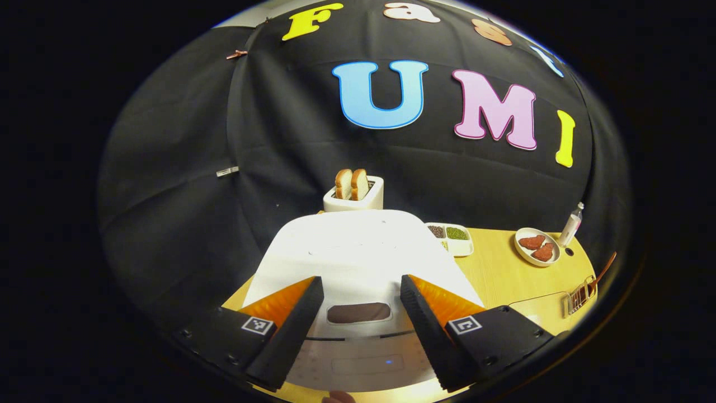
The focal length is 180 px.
* **farther object (the surface at (418, 168) | the surface at (243, 272)):** the surface at (243, 272)
